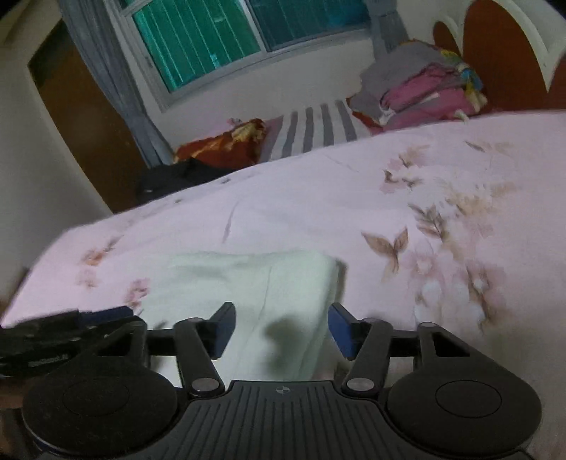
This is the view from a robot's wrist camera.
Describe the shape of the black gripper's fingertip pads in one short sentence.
They are small, blocky pads with roughly rectangular outlines.
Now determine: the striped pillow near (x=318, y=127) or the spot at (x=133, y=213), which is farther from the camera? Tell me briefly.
The striped pillow near (x=318, y=127) is farther.
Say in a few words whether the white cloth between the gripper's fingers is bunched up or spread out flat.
Bunched up
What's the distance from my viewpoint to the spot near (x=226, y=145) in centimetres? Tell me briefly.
112.8 cm, roughly.
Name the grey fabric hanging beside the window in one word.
Curtain
